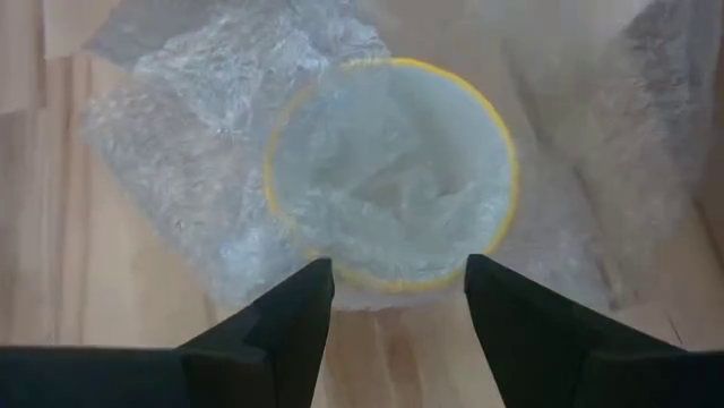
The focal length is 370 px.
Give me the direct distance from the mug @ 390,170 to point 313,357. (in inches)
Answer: 3
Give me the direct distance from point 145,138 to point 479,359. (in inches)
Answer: 9
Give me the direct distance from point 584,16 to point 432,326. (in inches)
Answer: 10
